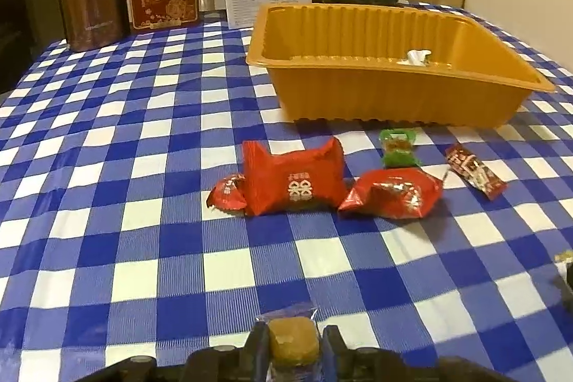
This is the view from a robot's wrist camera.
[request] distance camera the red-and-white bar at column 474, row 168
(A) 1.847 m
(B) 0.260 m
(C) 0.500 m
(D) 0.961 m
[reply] (B)
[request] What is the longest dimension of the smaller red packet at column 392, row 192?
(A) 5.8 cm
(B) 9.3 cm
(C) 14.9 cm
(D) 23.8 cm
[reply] (A)
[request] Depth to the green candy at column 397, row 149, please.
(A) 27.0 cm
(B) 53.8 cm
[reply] (A)
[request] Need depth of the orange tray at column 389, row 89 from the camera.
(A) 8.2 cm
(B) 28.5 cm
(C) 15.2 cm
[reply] (B)
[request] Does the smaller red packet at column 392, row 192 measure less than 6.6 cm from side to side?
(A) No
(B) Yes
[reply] (B)
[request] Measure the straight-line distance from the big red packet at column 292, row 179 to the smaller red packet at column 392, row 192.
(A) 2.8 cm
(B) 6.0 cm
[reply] (B)
